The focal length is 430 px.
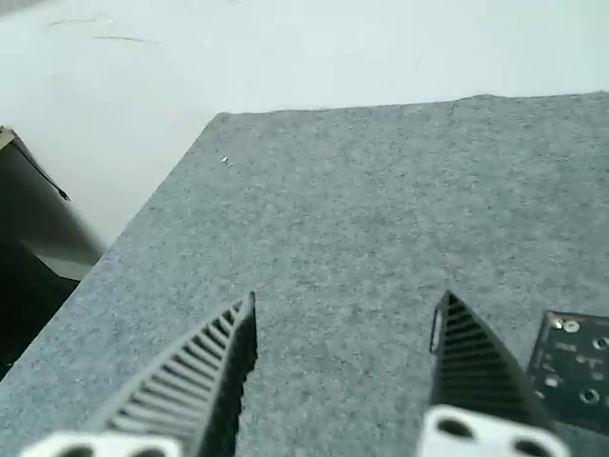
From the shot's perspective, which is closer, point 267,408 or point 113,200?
point 267,408

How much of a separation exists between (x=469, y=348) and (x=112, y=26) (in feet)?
2.151

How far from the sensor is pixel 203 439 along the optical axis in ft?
0.247

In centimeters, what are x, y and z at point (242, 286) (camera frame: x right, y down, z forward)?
(-5.5, 5.1, 38.8)

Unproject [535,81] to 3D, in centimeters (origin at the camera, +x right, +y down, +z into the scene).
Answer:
(23.7, -15.1, 43.9)

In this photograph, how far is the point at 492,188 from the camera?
0.377 meters

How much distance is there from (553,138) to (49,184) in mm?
1016

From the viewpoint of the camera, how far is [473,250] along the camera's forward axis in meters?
0.340

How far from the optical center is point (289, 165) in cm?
49.3

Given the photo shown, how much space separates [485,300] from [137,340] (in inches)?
11.37

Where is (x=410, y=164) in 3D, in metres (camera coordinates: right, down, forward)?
(0.109, -0.065, 0.432)

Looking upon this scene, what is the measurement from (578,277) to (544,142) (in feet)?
0.501

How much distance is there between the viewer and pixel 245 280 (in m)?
0.391

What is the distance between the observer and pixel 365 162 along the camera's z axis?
45.5cm

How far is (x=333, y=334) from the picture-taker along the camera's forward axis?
0.326 metres

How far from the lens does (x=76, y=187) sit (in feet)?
3.167

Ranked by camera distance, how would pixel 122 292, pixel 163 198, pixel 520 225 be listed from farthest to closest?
pixel 163 198 → pixel 122 292 → pixel 520 225

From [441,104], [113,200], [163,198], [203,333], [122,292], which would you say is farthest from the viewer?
[113,200]

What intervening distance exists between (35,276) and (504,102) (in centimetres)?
98.4

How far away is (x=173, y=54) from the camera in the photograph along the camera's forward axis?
1.930 feet

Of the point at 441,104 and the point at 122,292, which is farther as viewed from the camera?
the point at 441,104

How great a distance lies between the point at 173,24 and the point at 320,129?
0.237 metres

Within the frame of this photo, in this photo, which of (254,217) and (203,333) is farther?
(254,217)
